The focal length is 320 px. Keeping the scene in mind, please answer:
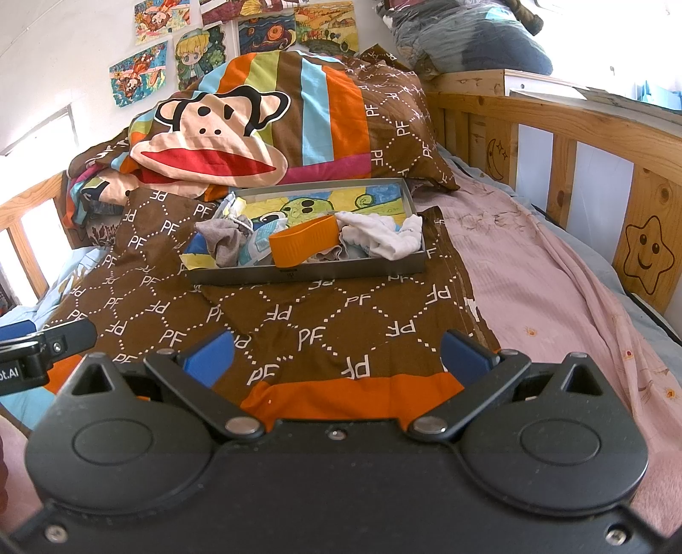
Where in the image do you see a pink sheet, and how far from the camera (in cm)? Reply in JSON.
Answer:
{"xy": [533, 273], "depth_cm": 34.6}

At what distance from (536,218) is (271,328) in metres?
0.431

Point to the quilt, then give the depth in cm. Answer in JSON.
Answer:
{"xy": [307, 324], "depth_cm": 35.0}

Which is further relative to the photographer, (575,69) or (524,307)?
(575,69)

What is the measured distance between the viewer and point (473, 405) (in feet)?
0.201

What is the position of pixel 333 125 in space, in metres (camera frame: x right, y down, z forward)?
(-0.009, -0.272, 0.588)

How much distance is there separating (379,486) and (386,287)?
35.1 centimetres

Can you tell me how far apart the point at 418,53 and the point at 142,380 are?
1.155 meters

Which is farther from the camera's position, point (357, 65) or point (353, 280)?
point (357, 65)

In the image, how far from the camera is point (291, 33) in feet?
3.597

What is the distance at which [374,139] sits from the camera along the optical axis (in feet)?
1.900

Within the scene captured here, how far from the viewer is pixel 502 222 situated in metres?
0.469

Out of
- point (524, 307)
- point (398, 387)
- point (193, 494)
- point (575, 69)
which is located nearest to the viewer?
point (193, 494)

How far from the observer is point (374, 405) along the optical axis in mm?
242

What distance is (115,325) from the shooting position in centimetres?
36.3

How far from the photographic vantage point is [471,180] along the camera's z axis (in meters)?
0.685

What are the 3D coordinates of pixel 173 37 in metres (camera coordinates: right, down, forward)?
(-0.769, -1.051, 1.043)

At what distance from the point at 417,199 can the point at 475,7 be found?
0.787m

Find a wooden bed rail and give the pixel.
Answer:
(597,128)

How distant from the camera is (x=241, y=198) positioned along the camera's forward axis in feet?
2.040
